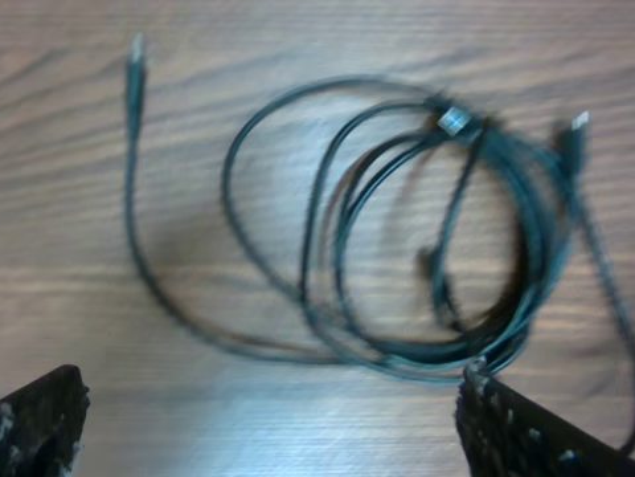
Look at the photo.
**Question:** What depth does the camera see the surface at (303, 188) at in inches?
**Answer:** 9.7

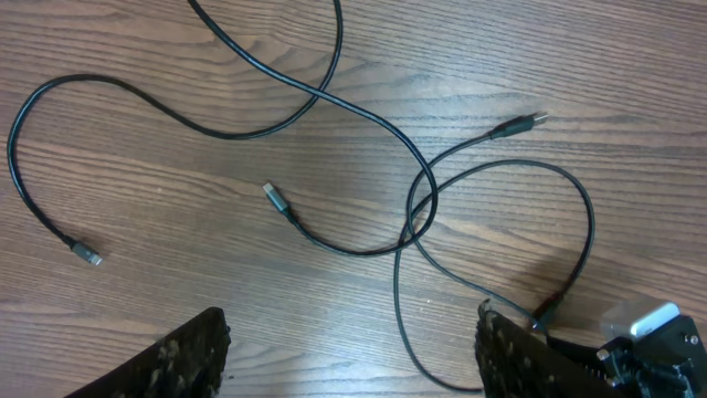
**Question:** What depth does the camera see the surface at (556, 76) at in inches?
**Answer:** 12.0

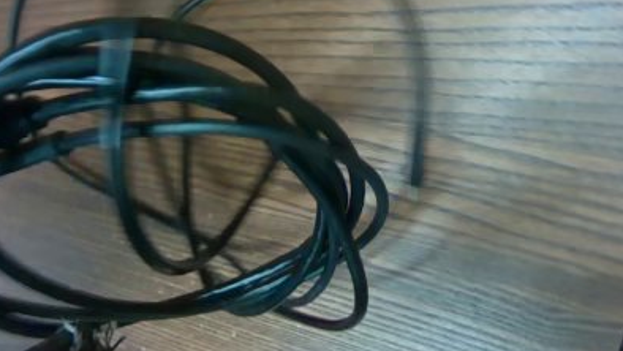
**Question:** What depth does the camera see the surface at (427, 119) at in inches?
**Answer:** 9.7

